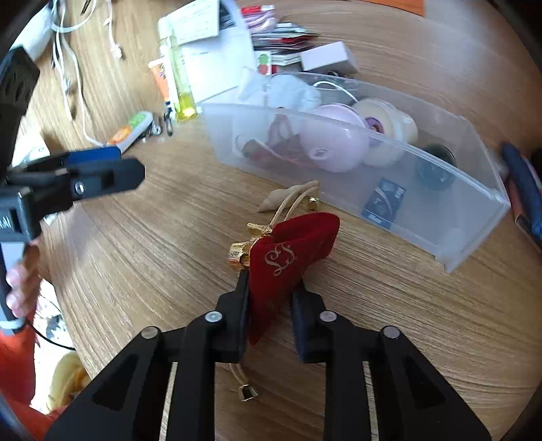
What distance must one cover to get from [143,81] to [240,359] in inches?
18.51

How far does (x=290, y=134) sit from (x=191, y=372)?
0.14 meters

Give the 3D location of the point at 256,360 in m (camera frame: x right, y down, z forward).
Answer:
(-0.007, 0.080, 0.106)

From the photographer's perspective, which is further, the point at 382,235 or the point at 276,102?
the point at 276,102

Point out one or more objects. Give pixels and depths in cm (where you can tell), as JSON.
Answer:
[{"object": "clear plastic storage bin", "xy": [474, 210]}, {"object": "little beige seashell", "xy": [274, 200], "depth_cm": 16.8}, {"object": "wooden desk", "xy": [152, 237], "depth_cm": 17.0}, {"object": "gold drawstring cords", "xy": [295, 204]}]

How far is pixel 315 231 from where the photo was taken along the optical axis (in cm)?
10.7

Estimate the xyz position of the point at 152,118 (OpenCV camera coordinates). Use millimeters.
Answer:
(-223, -206, 320)

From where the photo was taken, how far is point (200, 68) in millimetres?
274

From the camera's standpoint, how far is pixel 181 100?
30.6cm

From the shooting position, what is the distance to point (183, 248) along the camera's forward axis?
161 mm

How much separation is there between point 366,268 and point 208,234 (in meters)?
0.13

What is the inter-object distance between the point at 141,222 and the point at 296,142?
0.16m

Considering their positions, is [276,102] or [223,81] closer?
[276,102]

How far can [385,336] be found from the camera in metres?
0.06

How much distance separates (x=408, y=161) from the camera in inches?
3.61

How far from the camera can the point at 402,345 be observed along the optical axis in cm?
5.6

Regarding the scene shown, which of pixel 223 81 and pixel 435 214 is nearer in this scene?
pixel 435 214

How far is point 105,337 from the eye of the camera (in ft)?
0.36
